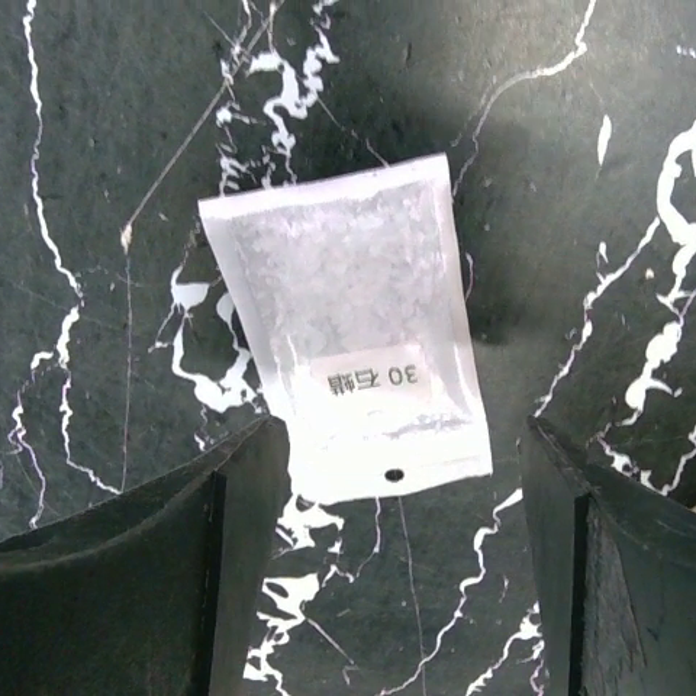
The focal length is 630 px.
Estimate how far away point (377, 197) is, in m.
0.149
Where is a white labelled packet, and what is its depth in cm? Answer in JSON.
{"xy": [335, 247], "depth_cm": 15.4}
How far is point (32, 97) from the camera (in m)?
0.134
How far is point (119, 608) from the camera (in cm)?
6.8
